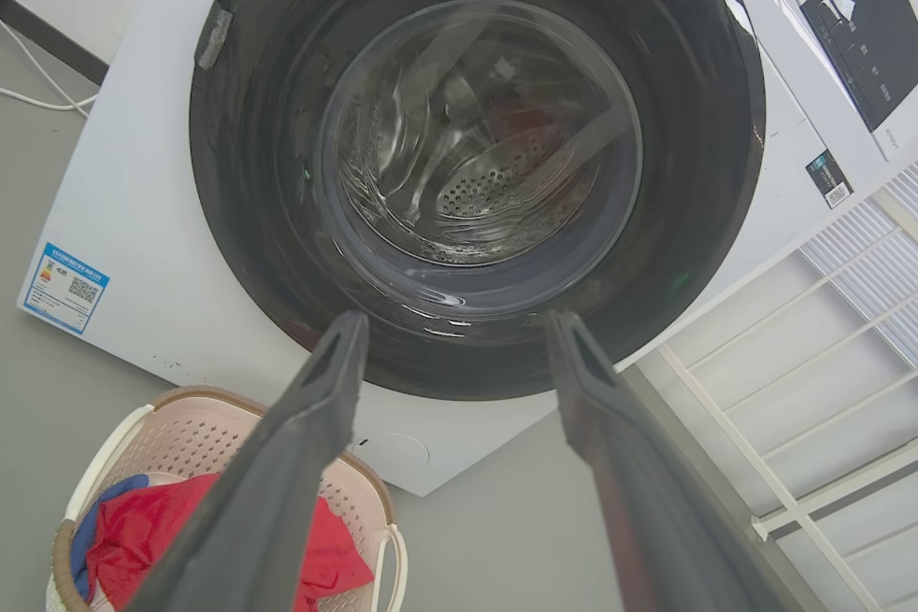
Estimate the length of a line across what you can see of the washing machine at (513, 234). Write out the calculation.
True span ~ 79.8 cm
Edge pixels: (42, 234), (803, 234)
Span in the image = 803 - 42 = 761 px
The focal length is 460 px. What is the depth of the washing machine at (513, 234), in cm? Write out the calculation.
Depth = focal length * true span / span in the image = 460 * 79.8 / 761 = 48.2 cm
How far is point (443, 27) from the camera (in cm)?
37.7
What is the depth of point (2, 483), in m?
0.425
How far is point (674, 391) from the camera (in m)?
2.027
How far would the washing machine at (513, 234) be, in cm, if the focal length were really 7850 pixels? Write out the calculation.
Depth = focal length * true span / span in the image = 7850 * 79.8 / 761 = 823.2 cm
